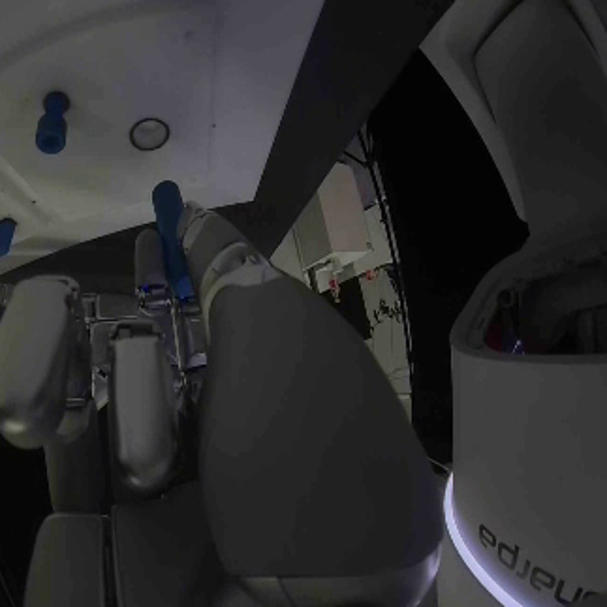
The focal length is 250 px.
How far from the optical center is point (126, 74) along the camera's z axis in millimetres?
73

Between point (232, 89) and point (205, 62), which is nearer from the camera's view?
point (205, 62)

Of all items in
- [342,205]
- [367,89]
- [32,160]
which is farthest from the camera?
[342,205]

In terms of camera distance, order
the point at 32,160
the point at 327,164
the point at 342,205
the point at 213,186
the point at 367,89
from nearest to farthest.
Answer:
the point at 32,160, the point at 367,89, the point at 213,186, the point at 327,164, the point at 342,205

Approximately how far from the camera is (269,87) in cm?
12.6

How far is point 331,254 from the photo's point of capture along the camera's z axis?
1460 mm

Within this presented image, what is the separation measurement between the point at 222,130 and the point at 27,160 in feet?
0.383

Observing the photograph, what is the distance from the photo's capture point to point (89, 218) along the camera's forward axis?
143mm

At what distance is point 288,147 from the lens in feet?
0.616

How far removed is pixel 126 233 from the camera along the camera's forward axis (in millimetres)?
195

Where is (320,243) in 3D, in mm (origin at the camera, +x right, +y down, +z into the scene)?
(103, -280, 1483)

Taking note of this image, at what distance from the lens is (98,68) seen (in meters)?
0.063

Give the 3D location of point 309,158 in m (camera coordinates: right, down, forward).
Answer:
(0.008, -0.103, 0.216)

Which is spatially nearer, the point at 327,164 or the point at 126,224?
the point at 126,224

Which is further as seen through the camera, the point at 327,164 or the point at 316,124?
the point at 327,164

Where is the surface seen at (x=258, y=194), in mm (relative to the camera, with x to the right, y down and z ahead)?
(-42, -86, 238)

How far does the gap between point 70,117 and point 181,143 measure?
6.6 centimetres

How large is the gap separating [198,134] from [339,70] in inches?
3.57

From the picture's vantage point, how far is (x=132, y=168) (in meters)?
0.123

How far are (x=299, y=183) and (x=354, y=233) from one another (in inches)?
58.37

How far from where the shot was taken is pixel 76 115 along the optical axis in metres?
0.072

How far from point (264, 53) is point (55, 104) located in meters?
0.098

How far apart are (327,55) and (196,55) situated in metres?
0.073
